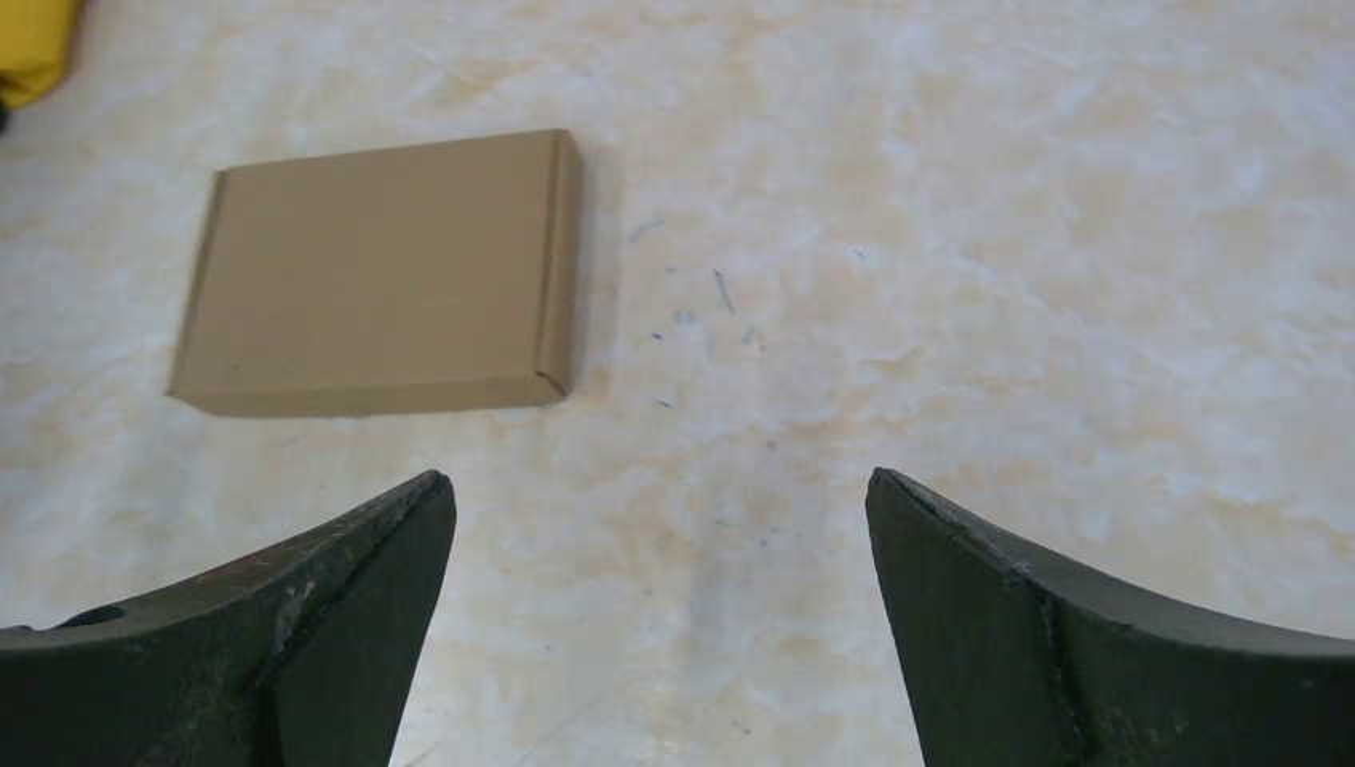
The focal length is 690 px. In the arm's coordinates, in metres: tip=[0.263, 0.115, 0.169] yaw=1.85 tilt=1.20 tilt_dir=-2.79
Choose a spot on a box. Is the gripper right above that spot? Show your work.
Box: at (382, 296)
Where the gripper would land: (732, 554)
Gap right in the picture ≈ -0.162 m
Gap up in the picture ≈ 0.119 m
Picture right, in the arm's axes = (cos(yaw), sin(yaw)) = (cos(1.85), sin(1.85)) = (-0.276, 0.961)
Picture up, in the arm's axes = (-sin(yaw), cos(yaw)) = (-0.961, -0.276)
Move = gap right * picture right + gap up * picture up = -0.162 * (-0.276, 0.961) + 0.119 * (-0.961, -0.276) = (-0.070, -0.189) m
Goal = tip + move = (0.263, 0.115) + (-0.070, -0.189) = (0.193, -0.074) m
Length of the move = sqrt((-0.070)^2 + (-0.189)^2) = 0.202 m
Lined up (within 0.02 m)? 0.202 >= 0.02, so no
